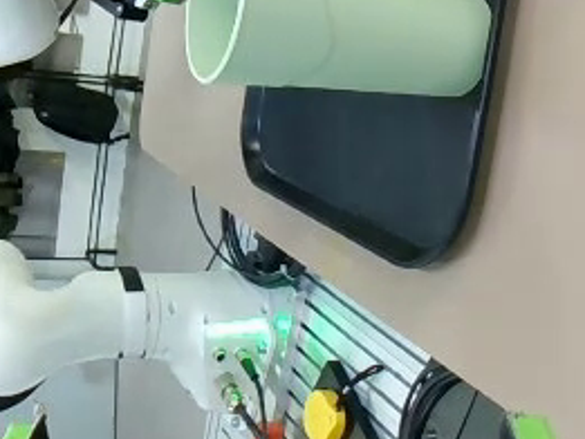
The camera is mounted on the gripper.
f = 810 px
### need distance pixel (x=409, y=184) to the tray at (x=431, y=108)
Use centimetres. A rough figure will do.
5 centimetres

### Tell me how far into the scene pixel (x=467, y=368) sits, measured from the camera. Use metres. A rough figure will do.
0.46 metres

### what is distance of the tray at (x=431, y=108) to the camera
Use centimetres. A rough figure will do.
51 centimetres

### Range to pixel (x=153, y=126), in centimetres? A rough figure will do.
106 centimetres

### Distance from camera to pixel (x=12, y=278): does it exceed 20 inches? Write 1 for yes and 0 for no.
1

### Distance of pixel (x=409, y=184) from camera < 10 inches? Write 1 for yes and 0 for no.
0

